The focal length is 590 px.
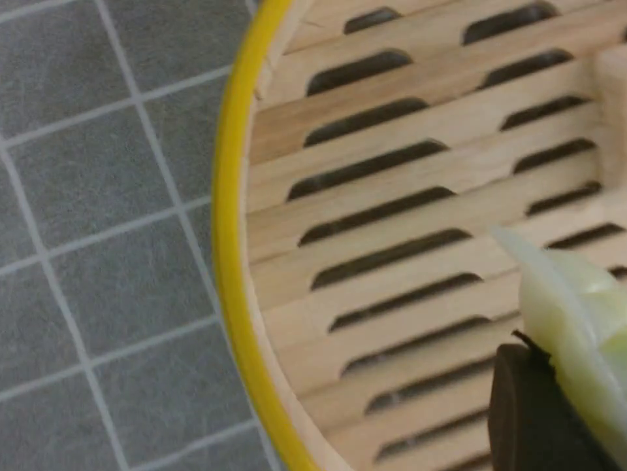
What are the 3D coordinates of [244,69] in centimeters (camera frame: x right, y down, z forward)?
(-1.8, -4.4, 16.0)

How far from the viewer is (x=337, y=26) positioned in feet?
0.63

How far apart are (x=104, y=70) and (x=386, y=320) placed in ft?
0.44

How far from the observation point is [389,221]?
7.74 inches

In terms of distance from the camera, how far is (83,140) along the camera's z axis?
218 mm

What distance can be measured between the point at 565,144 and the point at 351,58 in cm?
7.9

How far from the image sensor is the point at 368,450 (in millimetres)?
195

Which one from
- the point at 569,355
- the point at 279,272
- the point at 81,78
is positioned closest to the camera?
the point at 569,355

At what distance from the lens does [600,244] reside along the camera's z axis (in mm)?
196

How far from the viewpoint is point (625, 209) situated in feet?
0.64

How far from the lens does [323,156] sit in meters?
0.20

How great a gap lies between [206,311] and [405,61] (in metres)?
0.11

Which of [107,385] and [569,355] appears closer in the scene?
[569,355]

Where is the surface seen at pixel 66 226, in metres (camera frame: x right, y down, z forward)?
(-0.087, -0.003, 0.217)

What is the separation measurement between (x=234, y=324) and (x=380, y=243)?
0.06 metres

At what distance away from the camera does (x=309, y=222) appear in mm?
196

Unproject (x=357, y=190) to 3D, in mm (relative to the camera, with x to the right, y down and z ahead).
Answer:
(15, -15, 196)

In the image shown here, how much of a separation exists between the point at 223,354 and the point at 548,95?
147mm

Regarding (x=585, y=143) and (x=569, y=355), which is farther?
(x=585, y=143)

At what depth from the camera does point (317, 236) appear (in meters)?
0.20

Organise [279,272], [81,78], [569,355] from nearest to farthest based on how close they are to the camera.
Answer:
[569,355], [279,272], [81,78]

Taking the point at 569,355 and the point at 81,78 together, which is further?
the point at 81,78

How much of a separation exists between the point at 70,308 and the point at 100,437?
47 mm
